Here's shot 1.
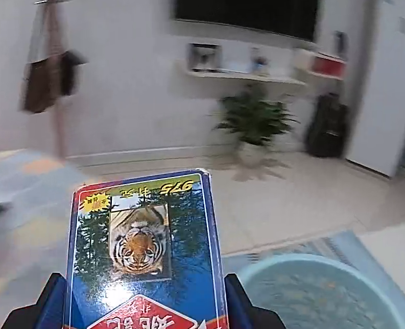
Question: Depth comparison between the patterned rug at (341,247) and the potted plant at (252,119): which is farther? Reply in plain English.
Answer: For the patterned rug at (341,247) versus the potted plant at (252,119), the deeper object is the potted plant.

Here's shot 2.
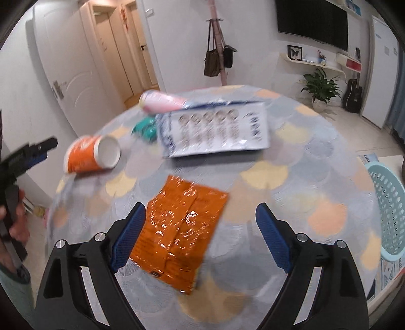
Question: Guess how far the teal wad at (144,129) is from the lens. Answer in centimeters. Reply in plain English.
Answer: From the lens, the teal wad at (144,129) is about 23.7 centimetres away.

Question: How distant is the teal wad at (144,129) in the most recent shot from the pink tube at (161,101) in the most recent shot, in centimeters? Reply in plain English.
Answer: Measured in 3D, the distance from the pink tube at (161,101) in the most recent shot to the teal wad at (144,129) in the most recent shot is 5.6 centimetres.

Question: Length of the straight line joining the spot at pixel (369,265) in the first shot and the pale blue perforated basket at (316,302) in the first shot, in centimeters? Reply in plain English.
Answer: The direct distance between the spot at pixel (369,265) in the first shot and the pale blue perforated basket at (316,302) in the first shot works out to 48.2 centimetres.

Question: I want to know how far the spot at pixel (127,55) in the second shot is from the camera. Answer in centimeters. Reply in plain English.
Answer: The distance between the lens and the spot at pixel (127,55) in the second shot is 214.3 centimetres.

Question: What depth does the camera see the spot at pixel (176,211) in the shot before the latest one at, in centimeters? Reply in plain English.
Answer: The z-distance from the camera to the spot at pixel (176,211) in the shot before the latest one is 12.2 centimetres.

